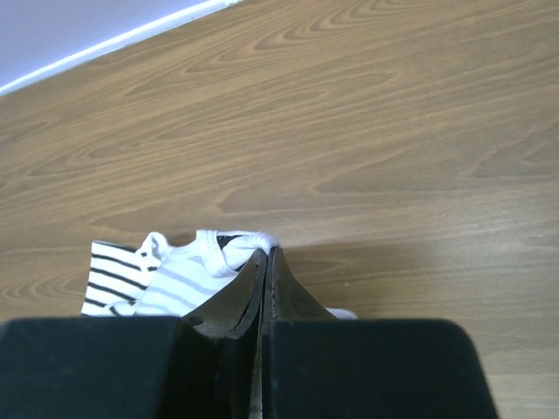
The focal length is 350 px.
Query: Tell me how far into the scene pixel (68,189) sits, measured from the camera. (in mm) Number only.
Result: 460
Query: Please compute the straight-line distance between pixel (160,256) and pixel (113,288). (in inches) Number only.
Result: 3.0
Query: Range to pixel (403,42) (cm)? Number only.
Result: 32.1
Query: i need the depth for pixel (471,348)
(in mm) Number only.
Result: 33
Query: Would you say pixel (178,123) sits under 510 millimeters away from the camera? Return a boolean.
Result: true
